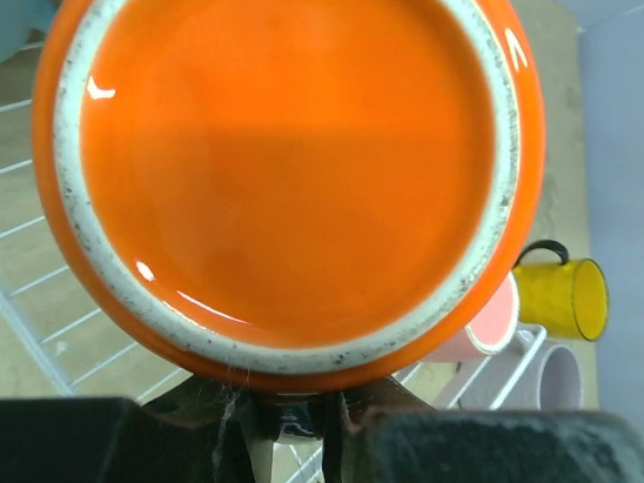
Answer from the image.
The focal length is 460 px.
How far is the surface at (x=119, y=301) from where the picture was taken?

2.9 inches

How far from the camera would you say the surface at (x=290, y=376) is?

3.0 inches

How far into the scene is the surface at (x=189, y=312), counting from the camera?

3.0 inches

